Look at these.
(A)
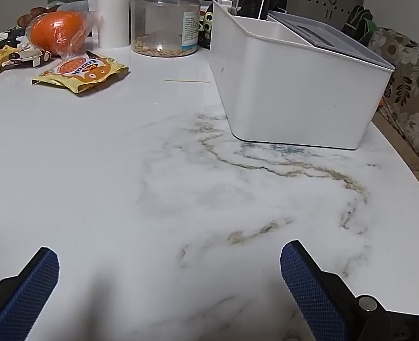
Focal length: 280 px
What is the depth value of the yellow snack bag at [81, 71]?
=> The camera is 31.2 cm from the yellow snack bag at [81, 71].
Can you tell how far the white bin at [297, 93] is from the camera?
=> 22.8 cm or so.
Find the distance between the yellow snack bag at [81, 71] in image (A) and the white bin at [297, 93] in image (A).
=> I get 26.3 cm.
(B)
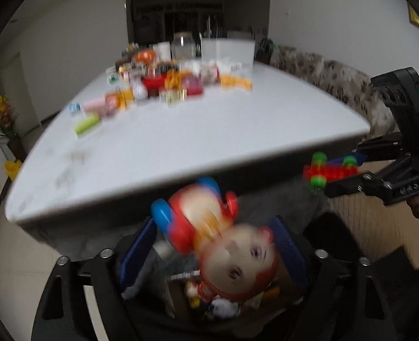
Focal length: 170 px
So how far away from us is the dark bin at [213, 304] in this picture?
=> The dark bin at [213, 304] sits about 46.5 cm away.
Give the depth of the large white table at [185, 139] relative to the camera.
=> 20.4 cm.
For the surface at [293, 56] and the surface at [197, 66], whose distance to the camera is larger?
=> Probably the surface at [293, 56].
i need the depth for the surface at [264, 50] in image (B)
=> Roughly 173.2 cm.
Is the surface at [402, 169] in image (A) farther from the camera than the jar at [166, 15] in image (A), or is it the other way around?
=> The jar at [166, 15] in image (A).
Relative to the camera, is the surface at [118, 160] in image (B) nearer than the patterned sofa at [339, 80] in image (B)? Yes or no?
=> yes
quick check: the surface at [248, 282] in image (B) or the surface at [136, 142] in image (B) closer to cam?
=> The surface at [248, 282] in image (B) is in front.
